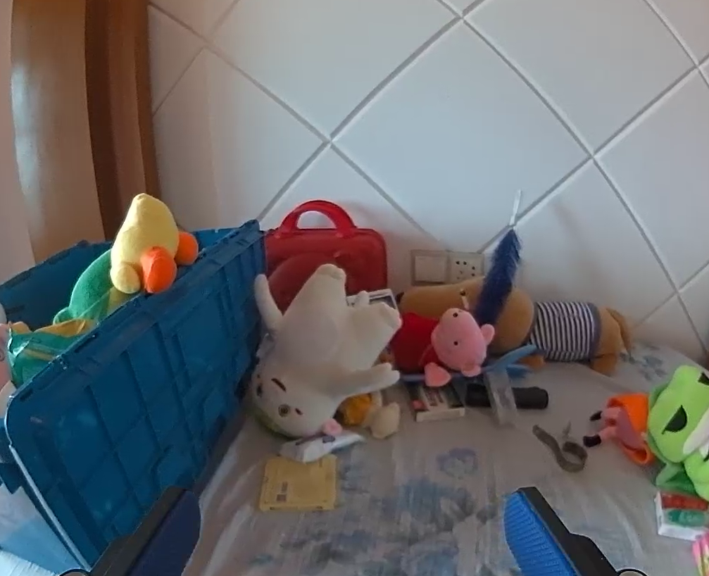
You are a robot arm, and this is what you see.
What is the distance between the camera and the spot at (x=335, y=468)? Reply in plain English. The spot at (x=335, y=468) appears at a camera distance of 57.6 centimetres.
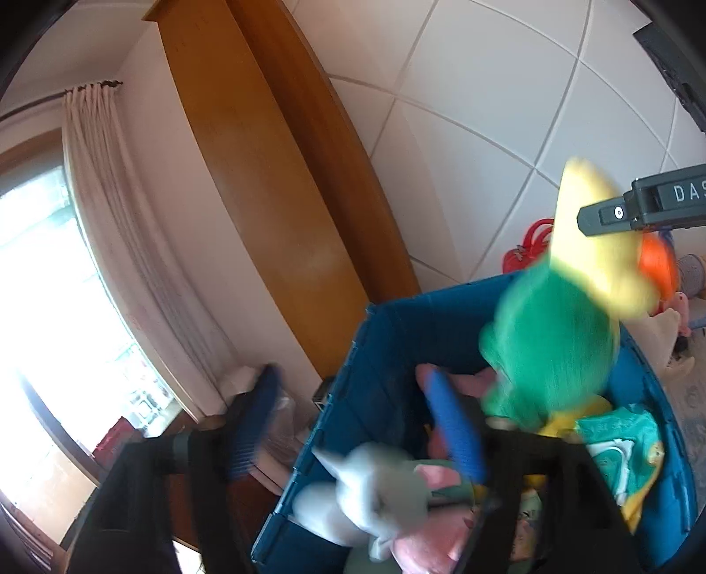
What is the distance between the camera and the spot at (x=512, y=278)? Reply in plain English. The spot at (x=512, y=278) appears at a camera distance of 43.7 centimetres.
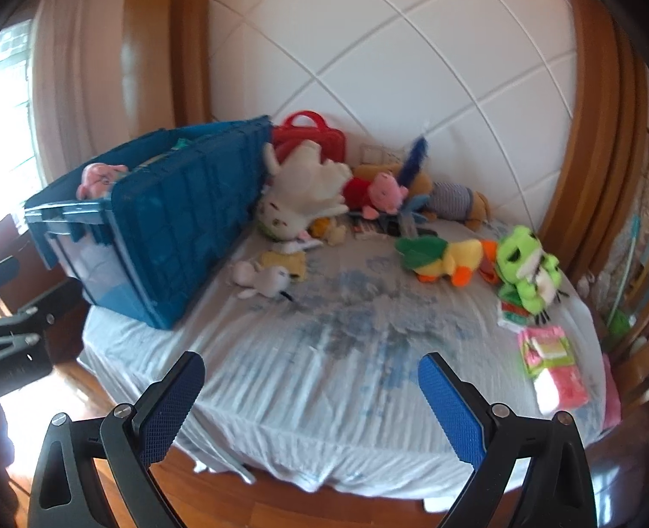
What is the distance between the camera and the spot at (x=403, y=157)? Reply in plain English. The spot at (x=403, y=157) appears at a camera distance of 92.4 centimetres.
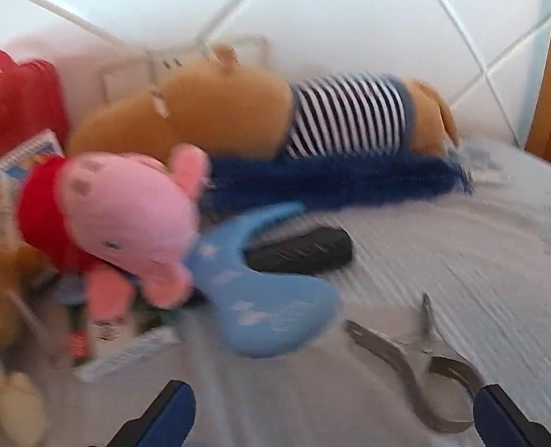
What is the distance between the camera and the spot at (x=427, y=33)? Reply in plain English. The spot at (x=427, y=33) appears at a camera distance of 51.5 centimetres.
